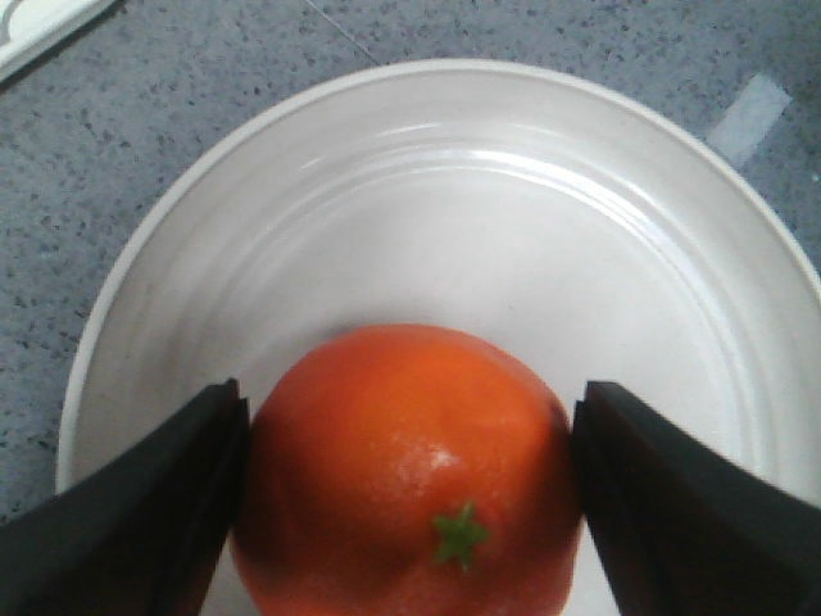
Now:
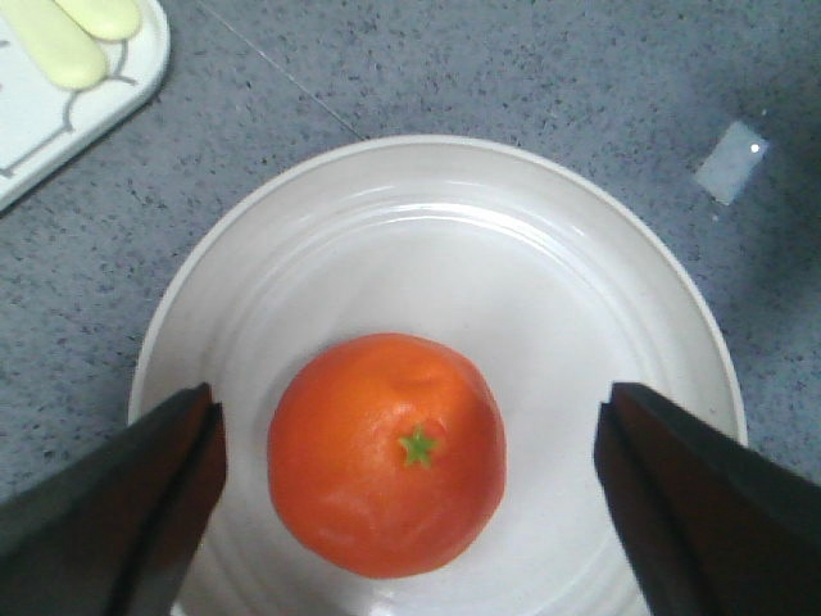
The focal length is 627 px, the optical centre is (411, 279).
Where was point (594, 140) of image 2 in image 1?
[671, 78]
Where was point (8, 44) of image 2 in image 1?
out of view
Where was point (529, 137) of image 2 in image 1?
[589, 71]
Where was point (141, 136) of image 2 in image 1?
[101, 55]
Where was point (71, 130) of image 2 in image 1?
[8, 41]
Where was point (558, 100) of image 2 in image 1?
[625, 26]
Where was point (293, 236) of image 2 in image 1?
[291, 187]
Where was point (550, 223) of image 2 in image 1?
[620, 179]
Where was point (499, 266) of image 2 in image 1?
[552, 232]
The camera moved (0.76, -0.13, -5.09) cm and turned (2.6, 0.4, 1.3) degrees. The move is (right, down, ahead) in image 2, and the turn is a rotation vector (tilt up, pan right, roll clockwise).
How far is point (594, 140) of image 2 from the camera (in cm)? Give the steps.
Match in image 1: (671, 78)
Lens distortion: small
Corrected for the turn = (671, 78) rotated by (-2.6, -0.4, -1.3) degrees = (658, 104)
Parallax in x = 658 - 594 = 64 px
Pixels from centre = 658 - 411 = 247 px
Depth = (focal length * move right - pixels from centre * move ahead) / parallax = (627 * 0.76 - 247 * (-5.09)) / 64 = (476.52 - (-1257.23)) / 64 = 1733.75 / 64 = 27.1 cm
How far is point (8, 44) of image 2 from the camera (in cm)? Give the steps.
Match in image 1: out of view, so can't triangulate
Depth by eye ≈ 24.2 cm
